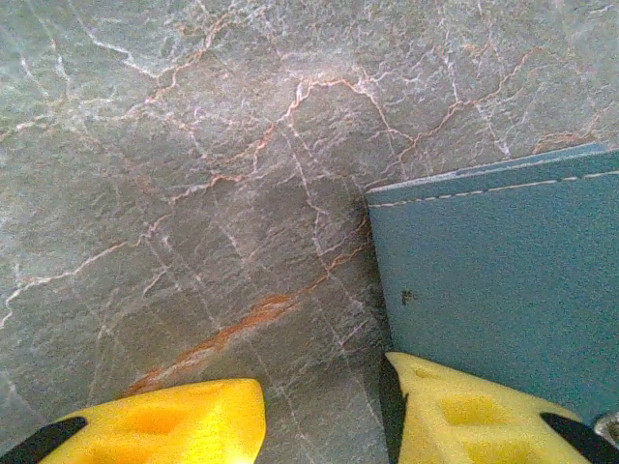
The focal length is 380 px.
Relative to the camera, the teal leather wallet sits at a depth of 70 millimeters.
